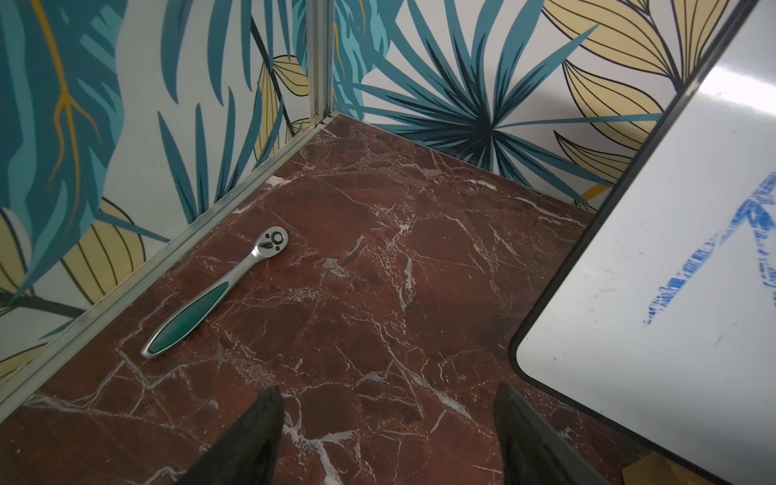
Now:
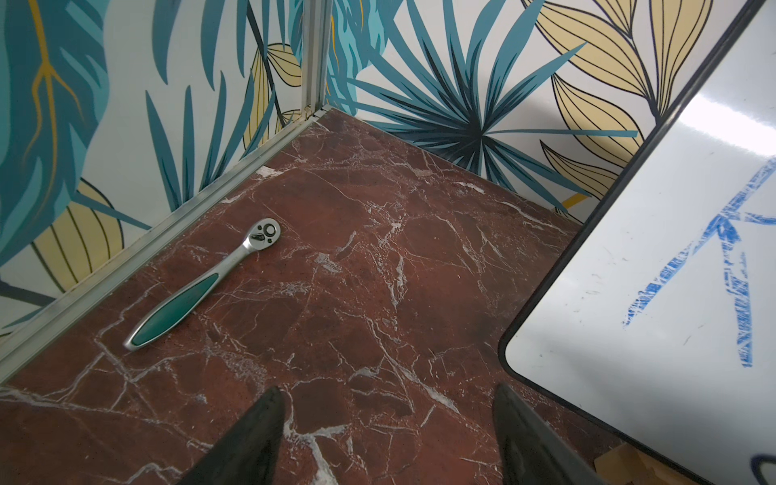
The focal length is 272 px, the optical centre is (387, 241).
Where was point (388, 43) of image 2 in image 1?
[391, 44]
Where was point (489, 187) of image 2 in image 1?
[502, 183]
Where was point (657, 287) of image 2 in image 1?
[681, 283]
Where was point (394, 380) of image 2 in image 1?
[402, 385]
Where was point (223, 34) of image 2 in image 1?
[229, 51]
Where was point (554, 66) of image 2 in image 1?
[565, 52]
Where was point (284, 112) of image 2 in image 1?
[293, 121]
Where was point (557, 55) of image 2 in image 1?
[567, 40]
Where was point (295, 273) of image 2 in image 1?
[303, 279]
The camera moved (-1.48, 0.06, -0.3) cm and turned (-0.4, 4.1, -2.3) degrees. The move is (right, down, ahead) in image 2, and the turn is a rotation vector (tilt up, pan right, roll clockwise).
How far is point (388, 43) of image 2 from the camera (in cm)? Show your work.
Same point in image 1: (391, 44)
Lens distortion: small, but non-square pixels can throw off triangulation
Estimated depth ~ 44.0 cm
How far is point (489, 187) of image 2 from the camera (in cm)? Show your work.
Same point in image 1: (502, 183)
Lens distortion: small
Corrected for the turn = (502, 183) rotated by (0.4, -4.1, 2.3) degrees = (482, 187)
Shift in x = 482 - 489 = -7 px, too small to triangulate
Estimated depth ~ 47.6 cm
